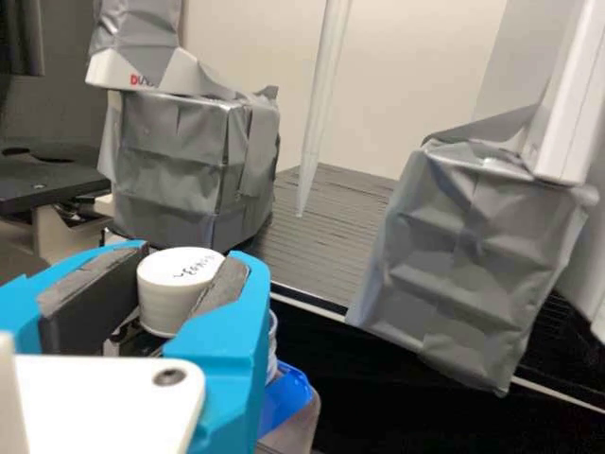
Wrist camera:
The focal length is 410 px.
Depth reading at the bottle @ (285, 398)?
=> Roughly 21.1 cm
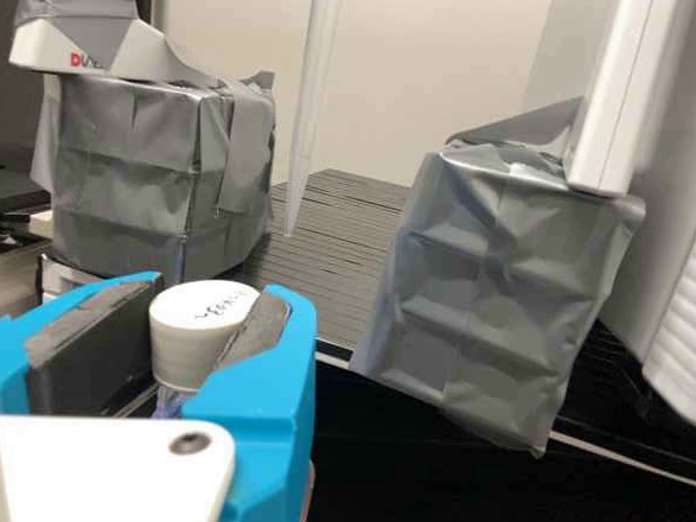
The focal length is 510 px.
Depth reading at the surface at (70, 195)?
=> Roughly 29.7 cm
